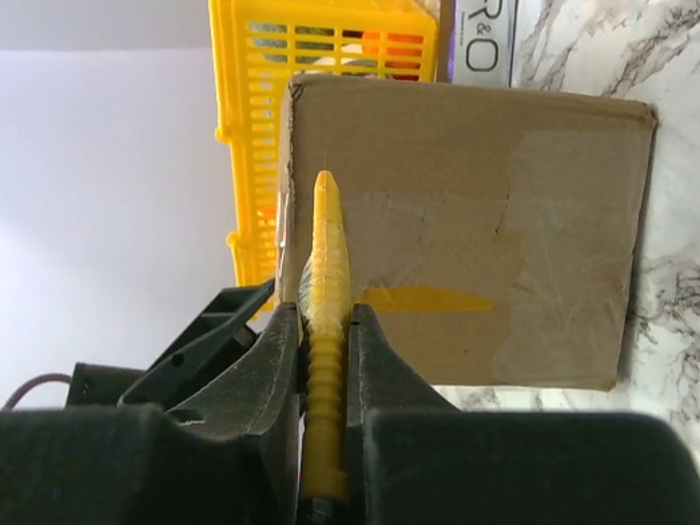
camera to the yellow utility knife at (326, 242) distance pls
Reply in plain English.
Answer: The distance from the camera to the yellow utility knife at (326, 242) is 13.8 cm.
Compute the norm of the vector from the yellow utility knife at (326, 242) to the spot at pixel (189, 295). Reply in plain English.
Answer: The real-world distance between the yellow utility knife at (326, 242) and the spot at pixel (189, 295) is approximately 89.9 cm.
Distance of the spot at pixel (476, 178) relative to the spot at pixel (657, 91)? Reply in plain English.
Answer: The distance of the spot at pixel (657, 91) from the spot at pixel (476, 178) is about 9.9 cm.
